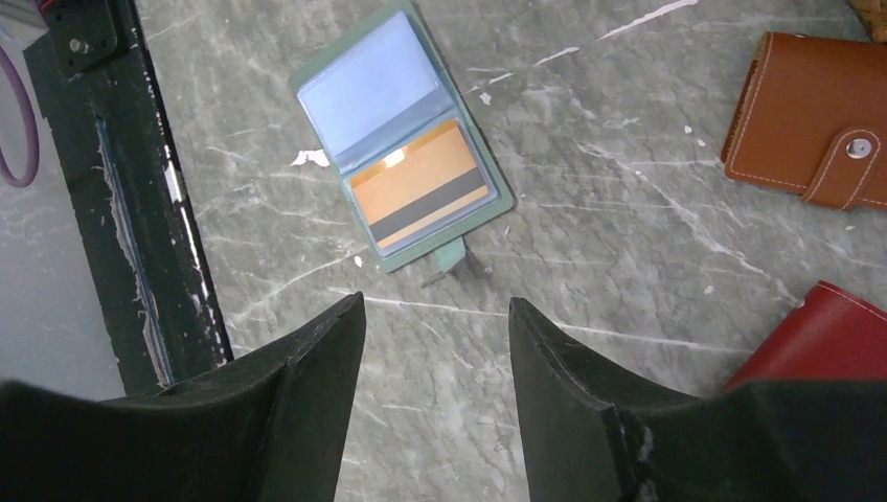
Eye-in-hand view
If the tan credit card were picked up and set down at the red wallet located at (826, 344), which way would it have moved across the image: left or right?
right
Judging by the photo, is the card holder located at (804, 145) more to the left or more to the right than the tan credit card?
right
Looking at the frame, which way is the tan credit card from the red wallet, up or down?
up
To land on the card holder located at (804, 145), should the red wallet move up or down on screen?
up
